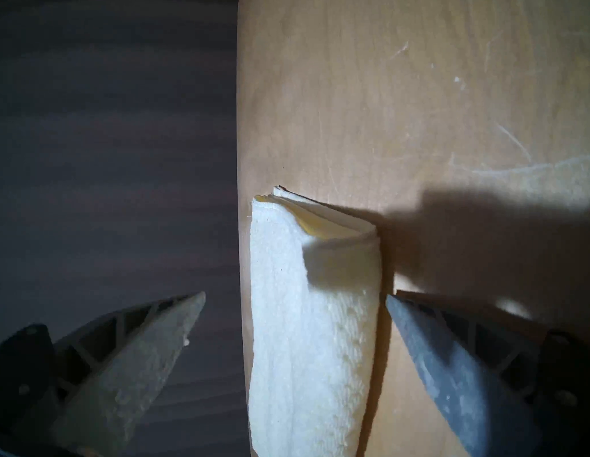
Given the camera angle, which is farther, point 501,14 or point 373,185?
point 373,185

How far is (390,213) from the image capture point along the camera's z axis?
0.401ft

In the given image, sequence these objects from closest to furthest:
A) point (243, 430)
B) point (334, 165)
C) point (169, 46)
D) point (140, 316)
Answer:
point (140, 316), point (334, 165), point (169, 46), point (243, 430)

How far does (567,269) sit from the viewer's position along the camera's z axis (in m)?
0.06

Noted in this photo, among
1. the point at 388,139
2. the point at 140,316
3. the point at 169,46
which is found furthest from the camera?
the point at 169,46

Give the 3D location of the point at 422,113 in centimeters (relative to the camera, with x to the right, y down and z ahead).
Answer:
(4.9, -4.3, 10.0)

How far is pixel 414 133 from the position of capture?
4.14 inches

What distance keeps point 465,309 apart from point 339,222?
2.77 inches

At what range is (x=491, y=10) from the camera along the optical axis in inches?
2.65

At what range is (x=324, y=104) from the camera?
0.17 meters

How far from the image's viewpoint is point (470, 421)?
2.31 inches

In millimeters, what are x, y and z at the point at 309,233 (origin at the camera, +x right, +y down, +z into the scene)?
(6, 3, 125)

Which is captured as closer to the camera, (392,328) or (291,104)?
(392,328)

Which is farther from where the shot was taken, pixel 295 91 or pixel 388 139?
pixel 295 91

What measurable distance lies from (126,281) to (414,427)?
1006 millimetres

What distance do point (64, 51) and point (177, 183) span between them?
555 mm

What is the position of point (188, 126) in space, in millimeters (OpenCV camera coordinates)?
(-346, -330, 871)

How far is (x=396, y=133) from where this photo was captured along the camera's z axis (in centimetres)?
11.5

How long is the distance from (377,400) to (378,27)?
7.31 inches

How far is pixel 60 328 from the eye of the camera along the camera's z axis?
839mm

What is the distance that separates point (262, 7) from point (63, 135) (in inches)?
32.10

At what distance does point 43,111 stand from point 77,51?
0.691ft

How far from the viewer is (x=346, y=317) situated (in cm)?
12.4
